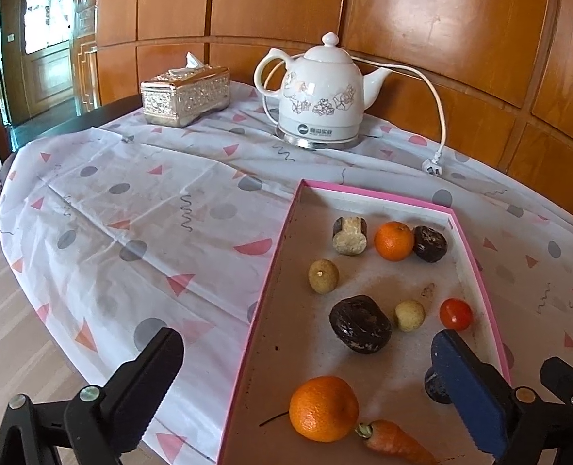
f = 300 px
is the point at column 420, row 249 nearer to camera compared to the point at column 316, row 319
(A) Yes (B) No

B

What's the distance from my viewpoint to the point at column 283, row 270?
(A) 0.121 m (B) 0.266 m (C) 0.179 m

B

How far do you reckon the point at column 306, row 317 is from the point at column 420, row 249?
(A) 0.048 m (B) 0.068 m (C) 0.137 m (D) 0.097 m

C

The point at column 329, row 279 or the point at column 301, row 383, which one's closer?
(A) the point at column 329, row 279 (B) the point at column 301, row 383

B

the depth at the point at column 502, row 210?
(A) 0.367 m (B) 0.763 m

A

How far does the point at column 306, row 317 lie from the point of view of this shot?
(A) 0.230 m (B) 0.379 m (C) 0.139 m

A

